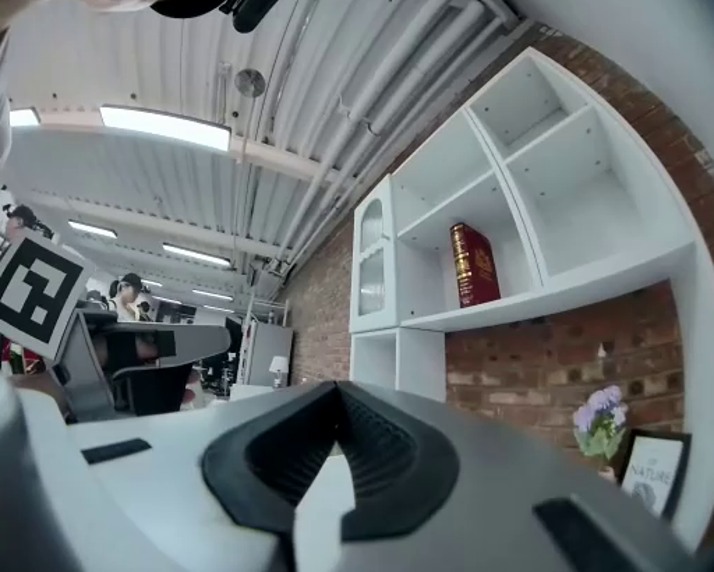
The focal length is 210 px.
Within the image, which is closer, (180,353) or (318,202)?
(180,353)

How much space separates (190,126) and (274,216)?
1.66 m

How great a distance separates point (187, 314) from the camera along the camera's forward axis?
13.567ft

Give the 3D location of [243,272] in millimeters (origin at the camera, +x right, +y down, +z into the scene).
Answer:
(-2297, -267, 3884)

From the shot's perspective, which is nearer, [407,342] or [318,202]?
[407,342]

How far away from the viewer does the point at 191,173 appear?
179.8 cm

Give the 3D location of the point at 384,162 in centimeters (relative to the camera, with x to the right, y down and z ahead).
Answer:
(22.0, -93.0, 145.6)

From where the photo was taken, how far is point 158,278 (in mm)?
3630

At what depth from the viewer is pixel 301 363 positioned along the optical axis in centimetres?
232.5

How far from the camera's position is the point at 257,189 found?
84.16 inches

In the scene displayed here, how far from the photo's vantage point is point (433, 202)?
0.91 meters

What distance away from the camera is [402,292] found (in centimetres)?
68.4

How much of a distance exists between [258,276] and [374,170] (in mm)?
3167

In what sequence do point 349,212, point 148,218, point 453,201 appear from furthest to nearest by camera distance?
point 148,218 → point 349,212 → point 453,201

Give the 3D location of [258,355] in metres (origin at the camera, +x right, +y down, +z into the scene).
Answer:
(-1.213, 0.874, 2.383)

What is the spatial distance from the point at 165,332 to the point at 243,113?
6.626 ft

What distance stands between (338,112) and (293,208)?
53.62 inches

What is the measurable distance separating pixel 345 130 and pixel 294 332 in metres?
2.45

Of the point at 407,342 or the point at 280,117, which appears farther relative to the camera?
the point at 280,117

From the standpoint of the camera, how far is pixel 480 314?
0.47 m

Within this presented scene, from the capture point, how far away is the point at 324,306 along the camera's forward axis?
2073 mm

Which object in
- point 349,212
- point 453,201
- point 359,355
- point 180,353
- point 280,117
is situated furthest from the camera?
point 349,212

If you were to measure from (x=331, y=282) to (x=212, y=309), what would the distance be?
13.591ft
